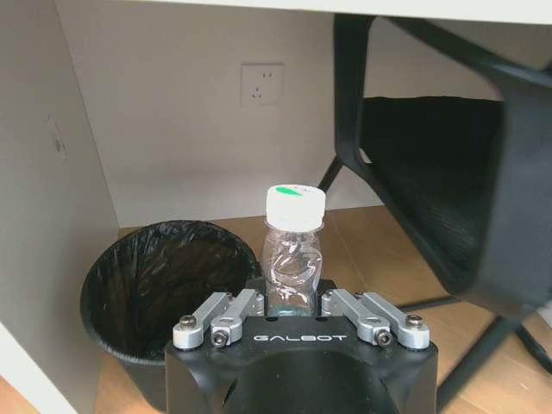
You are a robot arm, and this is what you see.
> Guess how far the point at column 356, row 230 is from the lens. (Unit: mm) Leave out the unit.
1023
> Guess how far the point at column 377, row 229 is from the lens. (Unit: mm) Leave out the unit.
1038
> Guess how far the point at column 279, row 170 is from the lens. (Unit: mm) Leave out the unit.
914
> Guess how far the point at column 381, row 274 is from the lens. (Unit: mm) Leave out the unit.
910
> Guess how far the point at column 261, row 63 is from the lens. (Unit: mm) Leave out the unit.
718
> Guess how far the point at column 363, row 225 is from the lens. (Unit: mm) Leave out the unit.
1048
